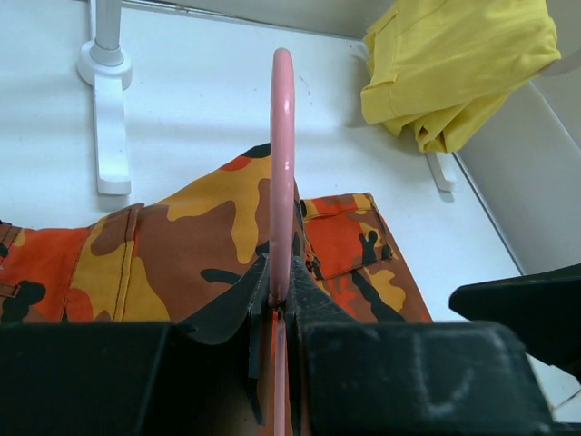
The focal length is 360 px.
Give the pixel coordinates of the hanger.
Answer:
(282, 163)

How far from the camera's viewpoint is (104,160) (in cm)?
36.4

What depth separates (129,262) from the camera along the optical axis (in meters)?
0.27

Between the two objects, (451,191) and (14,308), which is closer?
(14,308)

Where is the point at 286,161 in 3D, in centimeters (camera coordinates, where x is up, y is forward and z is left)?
(1.7, 9.5, 0.2)

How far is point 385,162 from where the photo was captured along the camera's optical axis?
56.8 cm

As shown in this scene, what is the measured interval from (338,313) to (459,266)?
0.50m

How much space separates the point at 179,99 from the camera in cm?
46.3

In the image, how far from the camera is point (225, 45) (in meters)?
0.55

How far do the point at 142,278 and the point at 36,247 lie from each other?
0.12 m

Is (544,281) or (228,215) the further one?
(228,215)

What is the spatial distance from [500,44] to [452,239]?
271mm

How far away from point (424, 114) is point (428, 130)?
0.03 meters

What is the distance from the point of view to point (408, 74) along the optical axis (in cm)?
47.3

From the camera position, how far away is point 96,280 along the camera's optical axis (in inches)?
10.74

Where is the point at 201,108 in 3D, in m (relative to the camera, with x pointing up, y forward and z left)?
(0.152, 0.471, 0.121)

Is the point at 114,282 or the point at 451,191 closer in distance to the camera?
the point at 114,282

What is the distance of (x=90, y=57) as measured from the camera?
40.6cm
